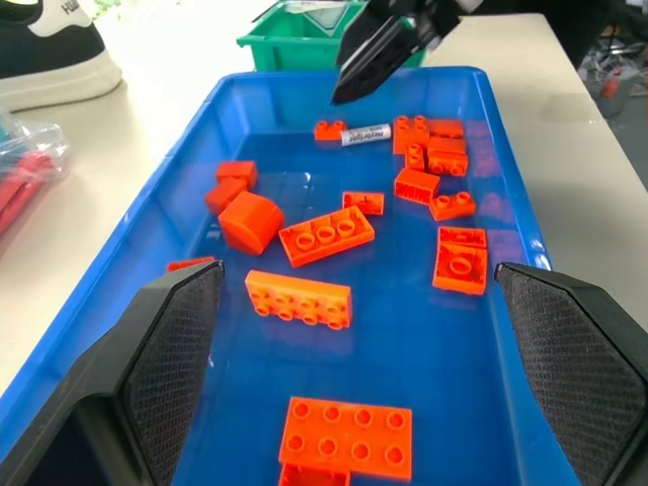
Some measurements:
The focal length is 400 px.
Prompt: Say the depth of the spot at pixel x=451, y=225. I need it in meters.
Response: Approximately 0.277 meters.

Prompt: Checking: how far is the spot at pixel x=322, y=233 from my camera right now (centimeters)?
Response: Its depth is about 26.9 centimeters.

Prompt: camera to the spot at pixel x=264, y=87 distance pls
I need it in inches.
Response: Somewhere near 13.7 inches.

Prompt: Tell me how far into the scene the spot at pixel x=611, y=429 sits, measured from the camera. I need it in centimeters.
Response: Its depth is about 6.2 centimeters.

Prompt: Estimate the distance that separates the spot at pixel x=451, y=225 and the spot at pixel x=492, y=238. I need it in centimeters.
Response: approx 3.8 centimeters

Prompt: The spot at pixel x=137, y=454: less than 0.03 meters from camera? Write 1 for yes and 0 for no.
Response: 0

